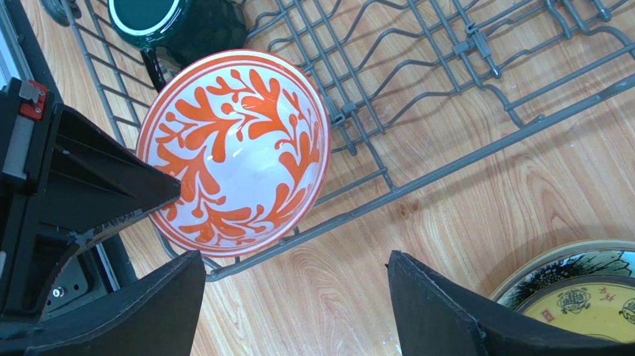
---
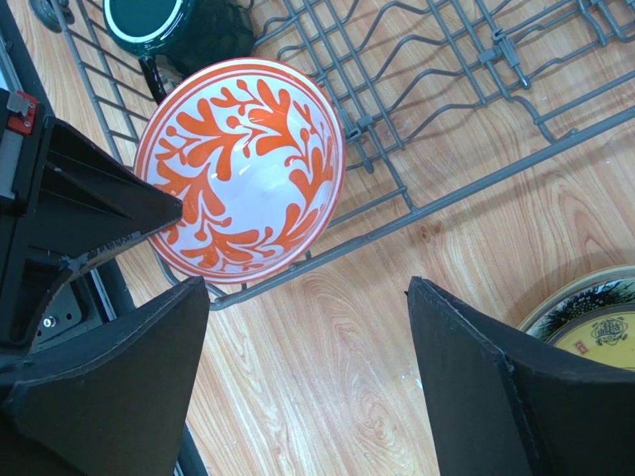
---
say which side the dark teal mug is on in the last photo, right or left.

left

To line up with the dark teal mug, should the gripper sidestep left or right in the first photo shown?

left

